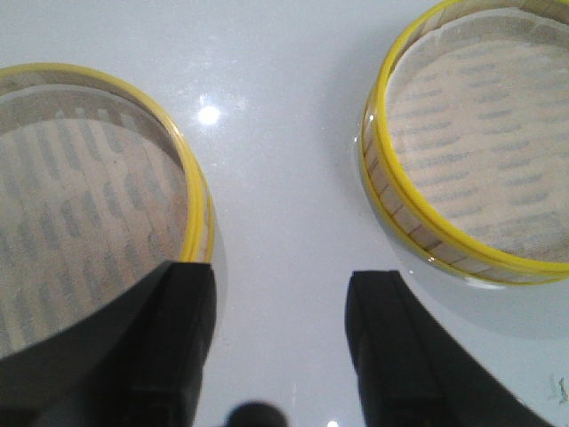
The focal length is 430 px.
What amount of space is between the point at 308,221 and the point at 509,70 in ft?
0.67

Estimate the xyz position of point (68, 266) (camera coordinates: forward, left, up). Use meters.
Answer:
(0.305, 0.150, -0.051)

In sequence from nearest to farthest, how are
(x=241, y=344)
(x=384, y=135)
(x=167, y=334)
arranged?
(x=167, y=334) < (x=384, y=135) < (x=241, y=344)

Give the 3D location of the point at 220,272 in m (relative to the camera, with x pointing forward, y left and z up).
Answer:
(0.333, 0.049, -0.060)

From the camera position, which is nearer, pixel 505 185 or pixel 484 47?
pixel 505 185

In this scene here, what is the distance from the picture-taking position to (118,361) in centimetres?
7.5

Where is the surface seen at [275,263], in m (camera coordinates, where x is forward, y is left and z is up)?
(0.335, 0.008, -0.054)

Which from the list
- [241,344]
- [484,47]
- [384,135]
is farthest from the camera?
[484,47]

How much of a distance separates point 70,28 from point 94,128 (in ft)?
0.41

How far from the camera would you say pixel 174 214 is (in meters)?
0.32

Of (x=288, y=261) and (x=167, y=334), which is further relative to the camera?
(x=288, y=261)

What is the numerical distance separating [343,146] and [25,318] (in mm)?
265

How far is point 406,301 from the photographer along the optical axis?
99 millimetres

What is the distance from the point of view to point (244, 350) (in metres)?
0.32

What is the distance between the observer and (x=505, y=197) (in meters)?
0.32

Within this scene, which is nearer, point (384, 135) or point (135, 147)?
point (384, 135)

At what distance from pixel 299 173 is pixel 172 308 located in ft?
0.88

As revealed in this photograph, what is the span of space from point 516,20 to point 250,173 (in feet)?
0.82

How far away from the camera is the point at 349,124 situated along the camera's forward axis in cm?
37.1

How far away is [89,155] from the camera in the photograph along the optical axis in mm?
329

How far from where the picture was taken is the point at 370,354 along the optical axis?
85mm

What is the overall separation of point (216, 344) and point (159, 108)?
0.566 feet

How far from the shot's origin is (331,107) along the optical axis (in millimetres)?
376
